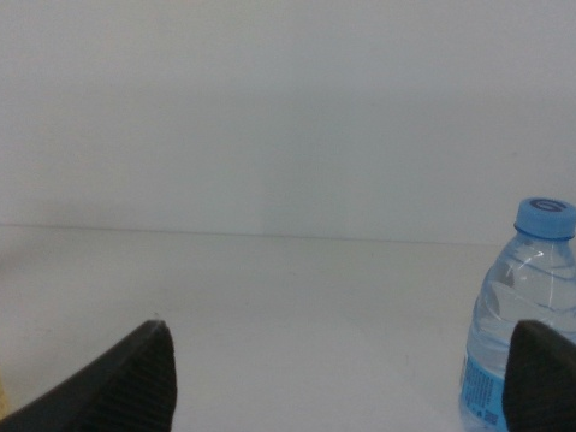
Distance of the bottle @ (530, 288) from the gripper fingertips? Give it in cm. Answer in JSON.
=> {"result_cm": 21.1}
